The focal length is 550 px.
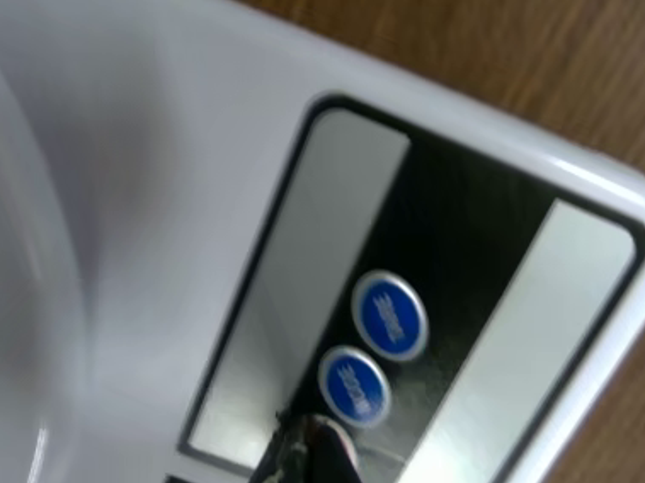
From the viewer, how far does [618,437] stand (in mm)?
107

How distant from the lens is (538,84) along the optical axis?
3.76 inches

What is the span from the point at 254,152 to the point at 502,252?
0.134ft

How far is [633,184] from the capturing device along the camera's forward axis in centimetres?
8.2

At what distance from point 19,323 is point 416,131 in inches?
2.61

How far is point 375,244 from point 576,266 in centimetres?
3.1

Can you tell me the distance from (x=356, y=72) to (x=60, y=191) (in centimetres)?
4.9

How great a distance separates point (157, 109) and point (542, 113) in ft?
0.21

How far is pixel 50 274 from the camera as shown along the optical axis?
84mm

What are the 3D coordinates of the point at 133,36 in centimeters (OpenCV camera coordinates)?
(-2.8, -3.0, 8.2)

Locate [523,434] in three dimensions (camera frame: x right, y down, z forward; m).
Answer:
(0.034, 0.033, 0.094)

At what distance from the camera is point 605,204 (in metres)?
0.08

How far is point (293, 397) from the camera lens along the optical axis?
0.10m

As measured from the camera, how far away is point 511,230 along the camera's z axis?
0.08m

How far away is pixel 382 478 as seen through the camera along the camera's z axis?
9.8 centimetres

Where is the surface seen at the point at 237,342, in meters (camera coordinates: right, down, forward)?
(-0.014, 0.017, 0.093)

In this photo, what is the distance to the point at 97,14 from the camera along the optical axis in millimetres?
83

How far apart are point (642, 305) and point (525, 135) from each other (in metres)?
0.03
